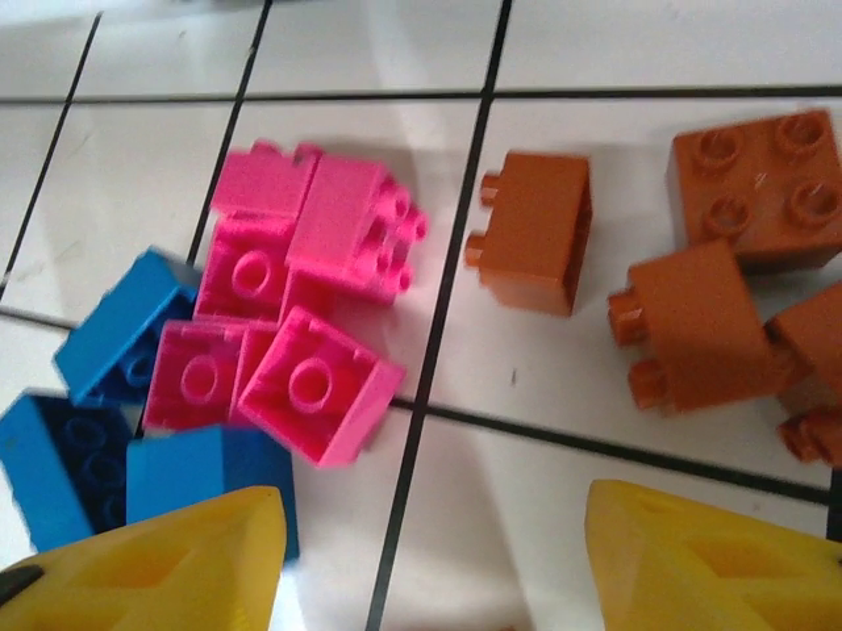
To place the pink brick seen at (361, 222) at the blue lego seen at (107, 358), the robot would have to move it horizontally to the left in the image.
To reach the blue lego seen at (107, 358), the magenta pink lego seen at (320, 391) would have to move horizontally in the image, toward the left.
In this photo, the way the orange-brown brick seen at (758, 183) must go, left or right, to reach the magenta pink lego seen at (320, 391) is left.
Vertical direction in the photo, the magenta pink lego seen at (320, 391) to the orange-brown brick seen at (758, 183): up.
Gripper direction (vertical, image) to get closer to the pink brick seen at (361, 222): up.
